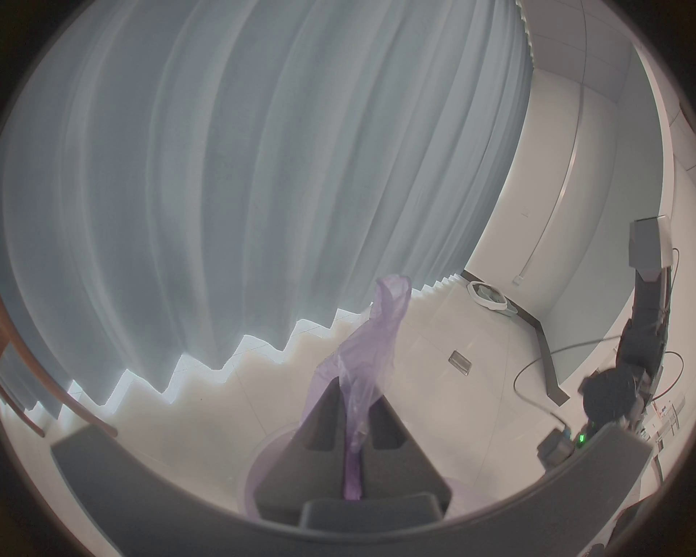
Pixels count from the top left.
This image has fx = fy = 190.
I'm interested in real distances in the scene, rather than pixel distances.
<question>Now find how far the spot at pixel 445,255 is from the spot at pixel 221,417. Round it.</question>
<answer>133 centimeters</answer>
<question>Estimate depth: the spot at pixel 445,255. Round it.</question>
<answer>113 centimeters</answer>
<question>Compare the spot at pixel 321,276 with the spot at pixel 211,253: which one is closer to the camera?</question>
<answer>The spot at pixel 211,253</answer>
